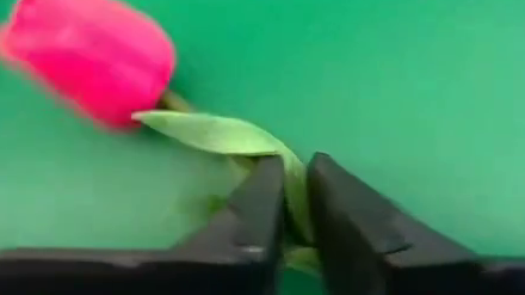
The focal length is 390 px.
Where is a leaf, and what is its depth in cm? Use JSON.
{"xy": [226, 135], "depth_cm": 9.8}
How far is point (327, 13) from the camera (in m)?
0.109
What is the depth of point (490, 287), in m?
0.035
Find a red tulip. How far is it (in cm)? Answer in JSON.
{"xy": [74, 37], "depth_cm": 9.0}
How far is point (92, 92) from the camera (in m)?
0.094
